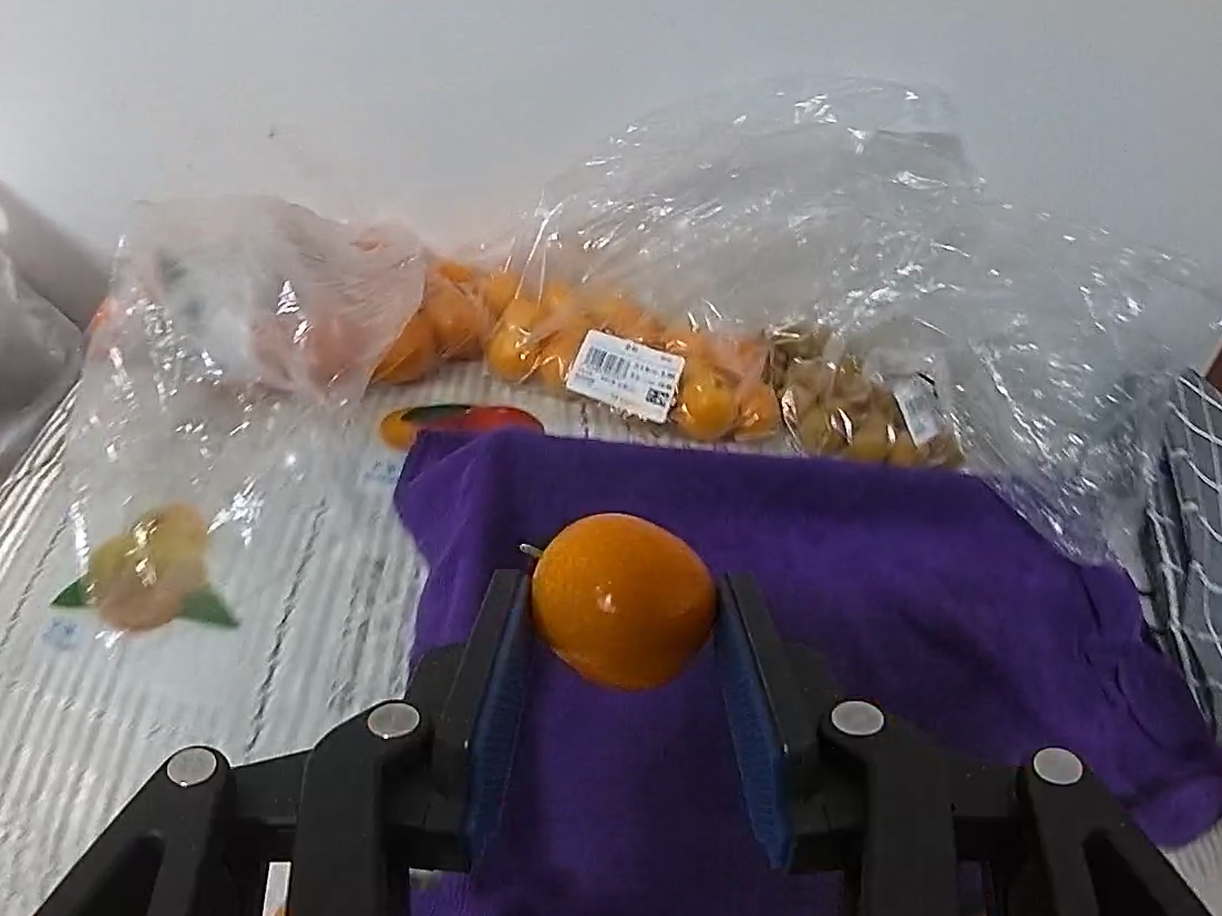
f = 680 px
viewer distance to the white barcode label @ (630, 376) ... 369 mm.
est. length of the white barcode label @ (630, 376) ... 60 mm.
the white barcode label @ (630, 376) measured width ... 41 mm.
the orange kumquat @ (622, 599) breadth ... 31 mm.
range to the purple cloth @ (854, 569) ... 308 mm.
